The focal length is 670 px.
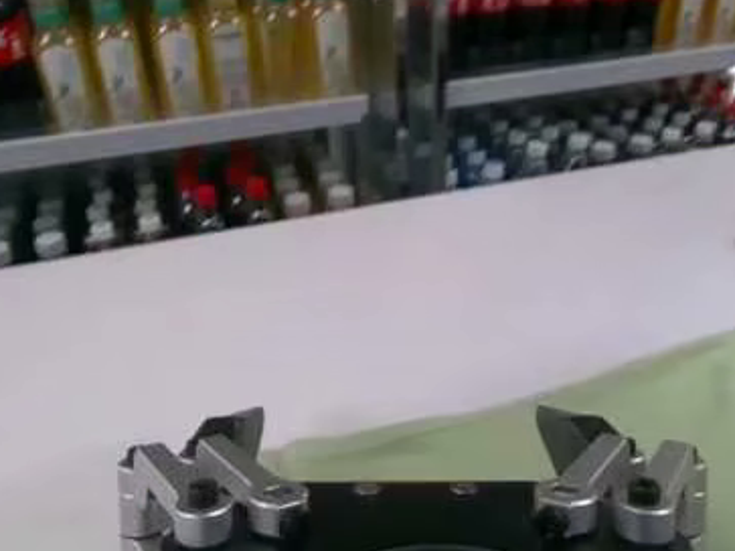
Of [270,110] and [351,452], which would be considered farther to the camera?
[270,110]

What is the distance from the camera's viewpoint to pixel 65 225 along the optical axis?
101.7 centimetres

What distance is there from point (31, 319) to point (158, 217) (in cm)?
64.8

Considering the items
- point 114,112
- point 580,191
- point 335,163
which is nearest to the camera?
point 580,191

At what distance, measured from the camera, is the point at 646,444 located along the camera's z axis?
0.899 feet

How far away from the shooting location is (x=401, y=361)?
12.77 inches

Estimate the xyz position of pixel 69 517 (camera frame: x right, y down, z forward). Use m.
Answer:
(-0.112, 0.090, 0.250)

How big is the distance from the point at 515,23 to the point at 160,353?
34.85 inches

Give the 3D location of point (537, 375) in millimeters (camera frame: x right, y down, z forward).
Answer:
(79, 46, 313)

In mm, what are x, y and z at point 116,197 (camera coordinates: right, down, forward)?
(-401, -124, 1058)

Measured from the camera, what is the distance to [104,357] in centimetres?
33.1

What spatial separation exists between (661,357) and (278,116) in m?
0.722

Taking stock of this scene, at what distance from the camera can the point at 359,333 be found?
34.4 centimetres

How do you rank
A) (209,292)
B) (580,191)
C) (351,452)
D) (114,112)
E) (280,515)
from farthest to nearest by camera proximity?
(114,112) > (580,191) > (209,292) > (351,452) > (280,515)

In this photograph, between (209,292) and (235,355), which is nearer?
(235,355)

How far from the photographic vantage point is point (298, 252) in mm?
418

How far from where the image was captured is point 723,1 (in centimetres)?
111.6

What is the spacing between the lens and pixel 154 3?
860mm

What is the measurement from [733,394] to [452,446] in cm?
13.2

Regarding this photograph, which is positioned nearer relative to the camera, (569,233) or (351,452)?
(351,452)

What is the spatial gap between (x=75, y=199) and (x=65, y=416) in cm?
87.0

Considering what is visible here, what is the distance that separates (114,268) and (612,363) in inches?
11.37

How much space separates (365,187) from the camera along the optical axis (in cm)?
107.5
